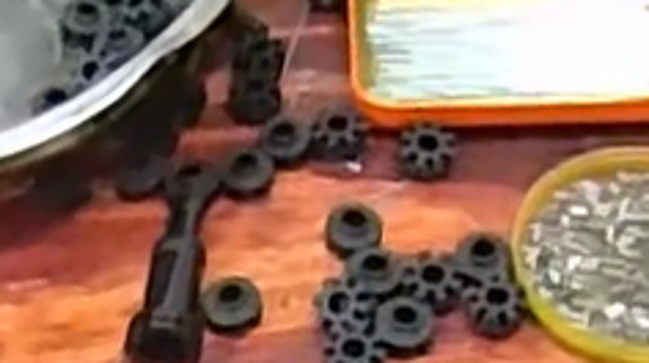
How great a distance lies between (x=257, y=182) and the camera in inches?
21.93

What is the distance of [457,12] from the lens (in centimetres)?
61.7

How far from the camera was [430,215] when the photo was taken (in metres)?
0.553

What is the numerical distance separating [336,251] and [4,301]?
11.4 centimetres

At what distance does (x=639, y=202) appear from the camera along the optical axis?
547 mm

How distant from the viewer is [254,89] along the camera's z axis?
0.580m

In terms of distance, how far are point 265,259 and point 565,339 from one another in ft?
0.346

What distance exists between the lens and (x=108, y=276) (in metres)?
0.537

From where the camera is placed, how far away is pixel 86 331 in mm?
522

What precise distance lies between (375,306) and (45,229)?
0.404ft

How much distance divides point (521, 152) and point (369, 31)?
0.079 metres

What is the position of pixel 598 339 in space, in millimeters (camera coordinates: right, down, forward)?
(87, 50, 509)

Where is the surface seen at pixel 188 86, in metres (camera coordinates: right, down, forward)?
(-0.050, -0.035, 0.585)

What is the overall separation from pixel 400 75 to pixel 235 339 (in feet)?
0.450

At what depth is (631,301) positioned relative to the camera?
517 millimetres

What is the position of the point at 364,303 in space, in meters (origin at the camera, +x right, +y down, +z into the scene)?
(0.013, 0.039, 0.510)

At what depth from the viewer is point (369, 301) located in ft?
1.676
